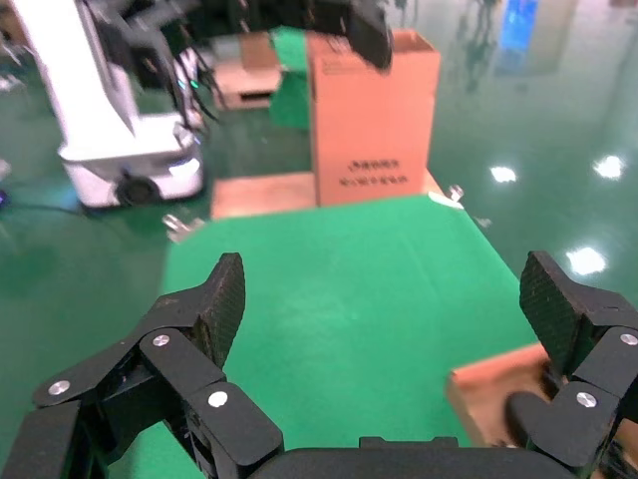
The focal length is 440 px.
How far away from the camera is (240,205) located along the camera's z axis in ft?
6.791

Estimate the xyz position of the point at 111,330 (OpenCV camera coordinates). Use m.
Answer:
(-0.728, 0.322, 1.594)

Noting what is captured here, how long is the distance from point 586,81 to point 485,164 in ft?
5.191

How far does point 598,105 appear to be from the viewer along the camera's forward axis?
2.668 m

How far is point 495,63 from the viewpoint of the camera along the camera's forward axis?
3329mm

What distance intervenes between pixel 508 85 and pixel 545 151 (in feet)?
3.219

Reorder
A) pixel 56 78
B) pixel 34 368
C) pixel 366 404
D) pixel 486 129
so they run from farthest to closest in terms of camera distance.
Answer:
pixel 486 129 → pixel 56 78 → pixel 34 368 → pixel 366 404

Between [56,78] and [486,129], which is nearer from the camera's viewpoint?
[56,78]

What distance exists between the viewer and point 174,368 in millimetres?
93

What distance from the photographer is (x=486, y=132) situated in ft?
7.972

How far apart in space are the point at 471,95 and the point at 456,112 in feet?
1.027

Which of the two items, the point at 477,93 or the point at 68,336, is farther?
the point at 477,93

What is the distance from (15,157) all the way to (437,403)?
9.573 feet

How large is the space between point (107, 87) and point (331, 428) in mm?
1869

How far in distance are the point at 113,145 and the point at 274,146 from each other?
2.804 ft

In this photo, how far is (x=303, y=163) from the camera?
2.384 m

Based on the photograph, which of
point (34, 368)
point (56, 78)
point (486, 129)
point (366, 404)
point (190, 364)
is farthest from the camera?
point (486, 129)

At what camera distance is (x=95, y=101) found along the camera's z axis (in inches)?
76.11

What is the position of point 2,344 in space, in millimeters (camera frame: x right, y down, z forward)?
(-1074, 359, 1569)

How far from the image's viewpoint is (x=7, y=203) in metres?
2.272

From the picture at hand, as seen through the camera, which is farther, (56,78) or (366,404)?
(56,78)

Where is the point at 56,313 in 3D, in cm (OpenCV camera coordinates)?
(-95.6, 27.2, 166.9)

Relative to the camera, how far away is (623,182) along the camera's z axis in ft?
6.462
